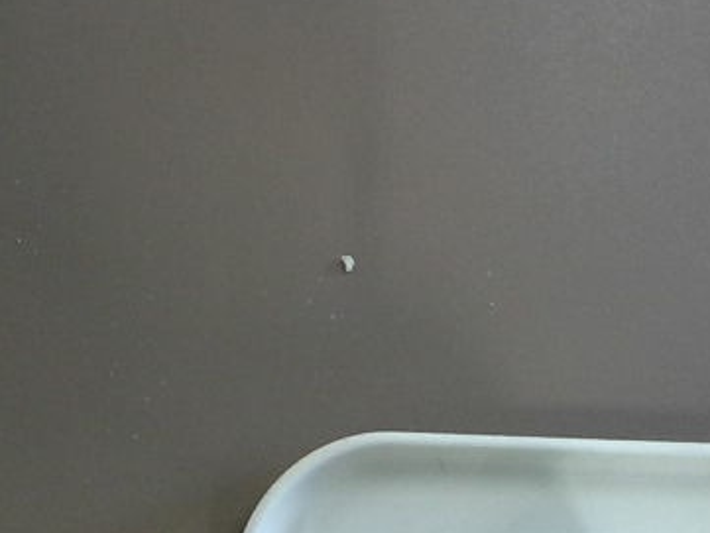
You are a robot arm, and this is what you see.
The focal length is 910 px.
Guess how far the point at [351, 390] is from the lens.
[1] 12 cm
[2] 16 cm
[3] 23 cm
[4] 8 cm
3
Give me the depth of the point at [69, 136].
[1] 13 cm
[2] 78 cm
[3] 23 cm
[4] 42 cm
3
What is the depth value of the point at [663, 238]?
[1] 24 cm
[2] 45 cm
1
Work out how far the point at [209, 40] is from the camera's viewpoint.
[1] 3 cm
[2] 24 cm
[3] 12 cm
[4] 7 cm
2
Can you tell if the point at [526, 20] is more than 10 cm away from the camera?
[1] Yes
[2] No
1
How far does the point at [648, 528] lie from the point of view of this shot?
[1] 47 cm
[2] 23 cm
2
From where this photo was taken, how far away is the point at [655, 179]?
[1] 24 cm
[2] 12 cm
1
